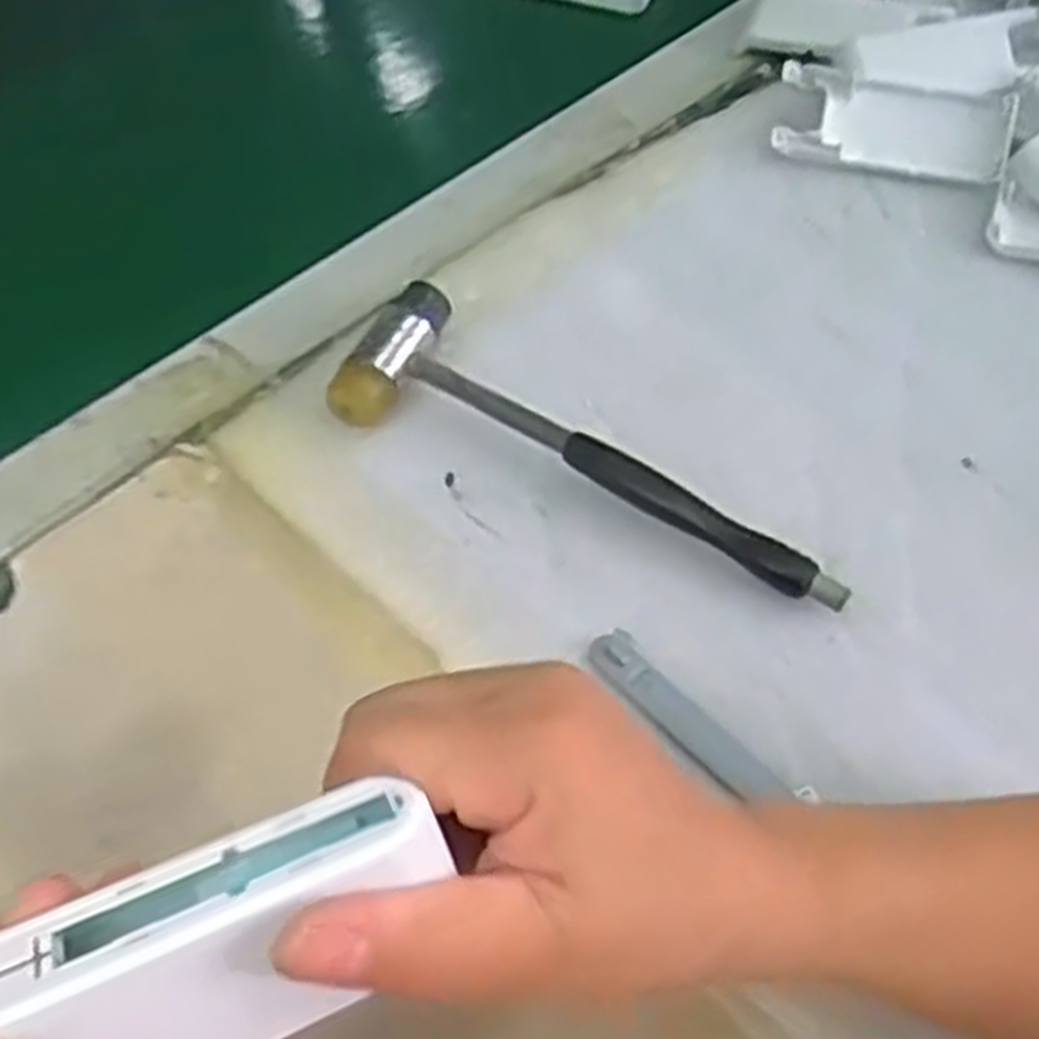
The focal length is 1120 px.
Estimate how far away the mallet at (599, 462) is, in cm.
42.6
